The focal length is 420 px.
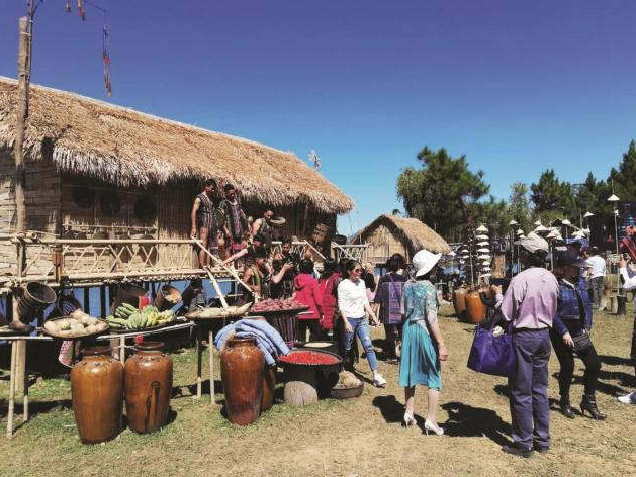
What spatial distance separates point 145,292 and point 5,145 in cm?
515

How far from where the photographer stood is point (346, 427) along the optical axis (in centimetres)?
484

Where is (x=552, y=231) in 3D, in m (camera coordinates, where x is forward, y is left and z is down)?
(11.70, -6.49, -0.18)

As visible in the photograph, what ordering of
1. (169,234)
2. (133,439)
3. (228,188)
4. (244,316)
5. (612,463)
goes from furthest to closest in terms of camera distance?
(169,234), (228,188), (244,316), (133,439), (612,463)

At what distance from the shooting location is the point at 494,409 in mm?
5358

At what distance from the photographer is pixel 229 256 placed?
920 cm

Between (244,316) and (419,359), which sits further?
(244,316)

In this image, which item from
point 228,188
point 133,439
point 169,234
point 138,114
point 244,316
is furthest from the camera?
point 138,114

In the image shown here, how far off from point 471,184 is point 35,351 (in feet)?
95.7

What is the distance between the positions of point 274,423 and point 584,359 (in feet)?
12.0

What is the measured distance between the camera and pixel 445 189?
102 feet

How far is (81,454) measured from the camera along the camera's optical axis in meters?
4.29

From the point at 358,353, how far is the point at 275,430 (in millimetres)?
3235

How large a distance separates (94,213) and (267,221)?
4023 mm

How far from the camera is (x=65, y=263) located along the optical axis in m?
9.22

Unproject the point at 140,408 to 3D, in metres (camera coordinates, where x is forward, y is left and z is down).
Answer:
(4.66, 1.96, 1.88)

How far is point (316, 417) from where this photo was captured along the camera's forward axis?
513 cm

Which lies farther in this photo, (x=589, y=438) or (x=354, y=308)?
(x=354, y=308)

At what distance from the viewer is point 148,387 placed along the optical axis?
4.65m

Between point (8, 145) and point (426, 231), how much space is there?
22896 mm

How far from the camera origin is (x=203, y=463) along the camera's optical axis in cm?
405

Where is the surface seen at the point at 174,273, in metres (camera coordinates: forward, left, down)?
(8.02, 2.73, 0.66)

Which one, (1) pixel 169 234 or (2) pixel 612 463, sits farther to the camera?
(1) pixel 169 234
